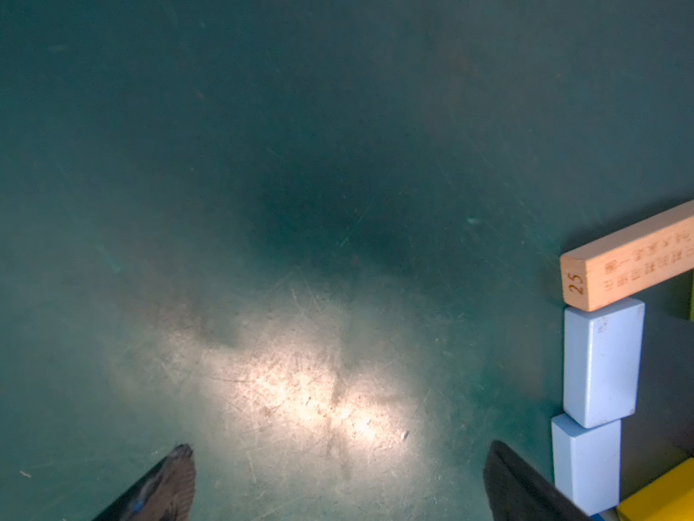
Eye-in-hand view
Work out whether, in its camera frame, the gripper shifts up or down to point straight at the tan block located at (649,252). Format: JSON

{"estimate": "up"}

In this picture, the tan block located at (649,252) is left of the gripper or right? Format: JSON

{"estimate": "right"}

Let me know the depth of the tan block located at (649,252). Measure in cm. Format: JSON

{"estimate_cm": 12.9}

